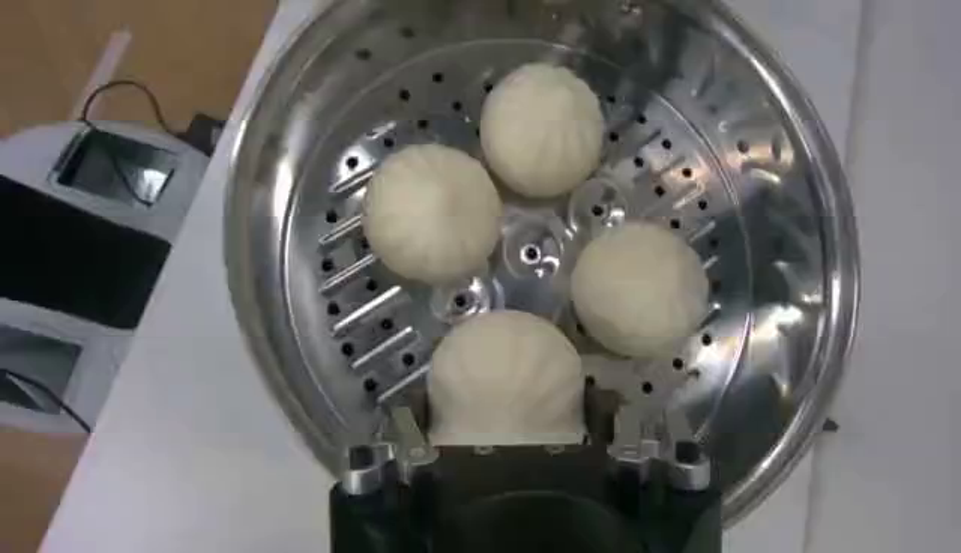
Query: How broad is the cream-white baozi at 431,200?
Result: 6.8 cm.
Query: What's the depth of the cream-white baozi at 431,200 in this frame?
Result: 23.6 cm.
